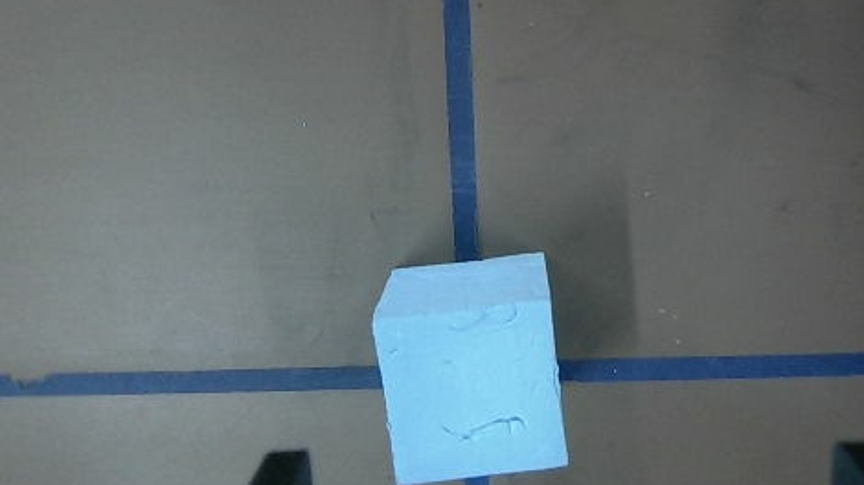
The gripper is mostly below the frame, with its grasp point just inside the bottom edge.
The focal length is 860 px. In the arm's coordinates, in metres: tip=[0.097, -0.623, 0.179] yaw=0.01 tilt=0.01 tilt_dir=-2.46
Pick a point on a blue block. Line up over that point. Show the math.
Blue block: at (466, 327)
Where the gripper would land: (543, 277)
Gap right in the picture ≈ -0.026 m
Gap up in the picture ≈ -0.012 m
Picture right, in the arm's axes = (cos(yaw), sin(yaw)) = (cos(0.01), sin(0.01)) = (1.000, 0.010)
Picture up, in the arm's axes = (-sin(yaw), cos(yaw)) = (-0.010, 1.000)
Move = gap right × picture right + gap up × picture up = -0.026 × (1.000, 0.010) + (-0.012) × (-0.010, 1.000) = (-0.026, -0.012) m
Goal = tip + move = (0.097, -0.623) + (-0.026, -0.012) = (0.071, -0.635) m
Length of the move = √((-0.026)² + (-0.012)²) = 0.029 m
Lined up before the move (within 0.02 m)? 0.029 ≥ 0.02, so no
